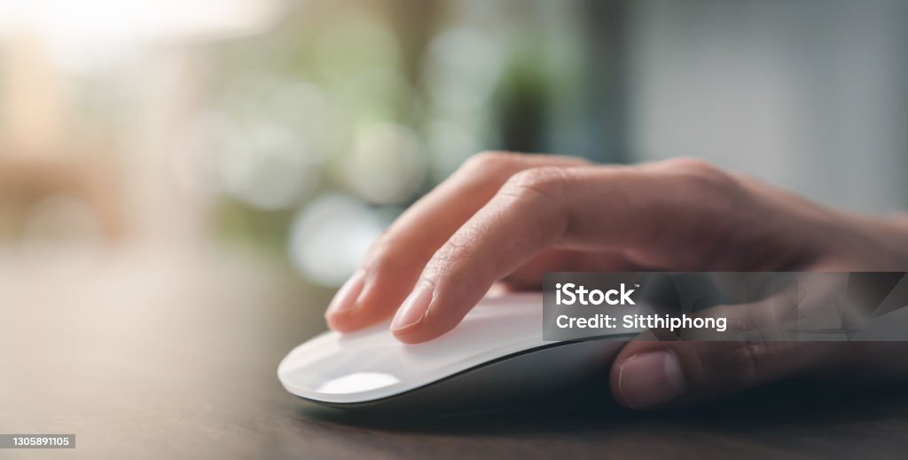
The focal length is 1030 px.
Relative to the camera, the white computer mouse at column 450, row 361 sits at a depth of 25.6 cm.
